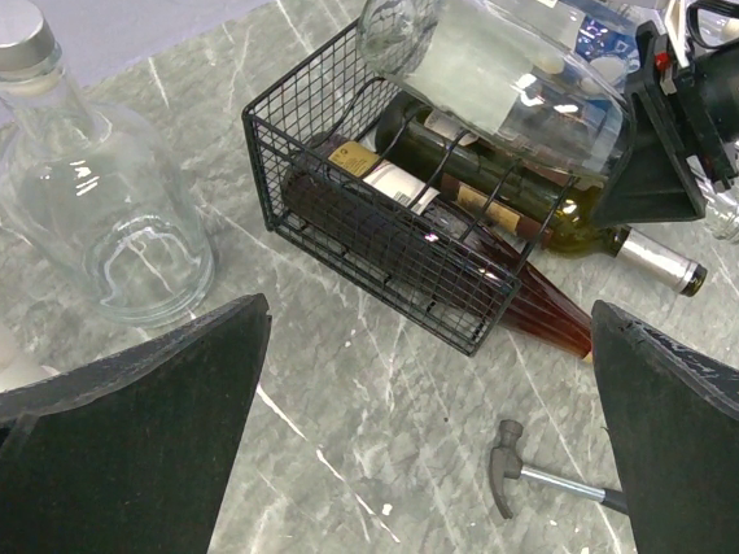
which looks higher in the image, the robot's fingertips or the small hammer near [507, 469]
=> the robot's fingertips
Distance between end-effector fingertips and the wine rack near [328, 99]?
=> 44.2 cm
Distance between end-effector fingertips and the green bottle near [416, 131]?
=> 32.9 cm
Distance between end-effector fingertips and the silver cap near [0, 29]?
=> 22.1 cm
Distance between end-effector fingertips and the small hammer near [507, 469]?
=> 28.7 cm
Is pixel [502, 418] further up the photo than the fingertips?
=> no
